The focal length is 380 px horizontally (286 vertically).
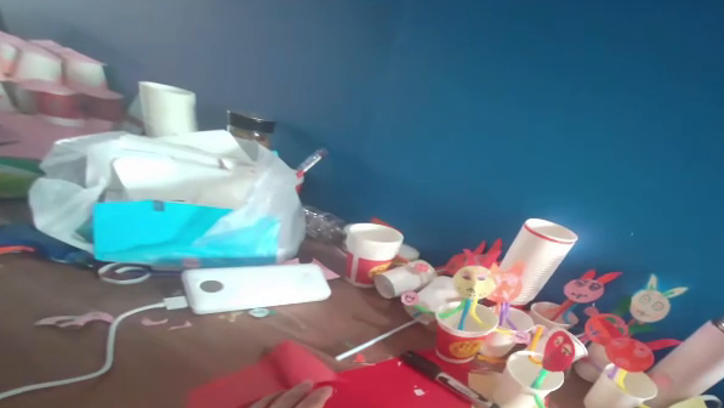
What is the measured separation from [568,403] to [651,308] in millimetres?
198

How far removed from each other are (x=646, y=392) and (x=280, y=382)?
0.407 m

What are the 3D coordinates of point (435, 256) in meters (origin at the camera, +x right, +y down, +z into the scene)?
(0.114, 0.108, 0.631)

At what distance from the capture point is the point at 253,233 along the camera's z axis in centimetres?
57.2

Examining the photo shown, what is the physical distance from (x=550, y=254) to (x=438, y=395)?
10.42 inches

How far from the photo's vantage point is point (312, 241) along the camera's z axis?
72.8 cm

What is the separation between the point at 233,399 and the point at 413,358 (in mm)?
183

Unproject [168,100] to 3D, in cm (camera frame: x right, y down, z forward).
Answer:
(-29.3, -20.6, 85.3)

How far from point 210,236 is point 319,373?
0.254 metres

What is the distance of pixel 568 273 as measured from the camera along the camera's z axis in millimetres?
471

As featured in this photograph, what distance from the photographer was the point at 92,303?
1.627 feet

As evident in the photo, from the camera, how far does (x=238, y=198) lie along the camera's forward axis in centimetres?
63.0

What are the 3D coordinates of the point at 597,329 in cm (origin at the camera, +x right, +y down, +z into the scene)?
(29.1, 20.2, 40.1)

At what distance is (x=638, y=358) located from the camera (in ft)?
1.018

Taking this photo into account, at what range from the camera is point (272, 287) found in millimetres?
505

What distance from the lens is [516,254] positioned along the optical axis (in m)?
0.460

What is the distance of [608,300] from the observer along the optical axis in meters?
0.437
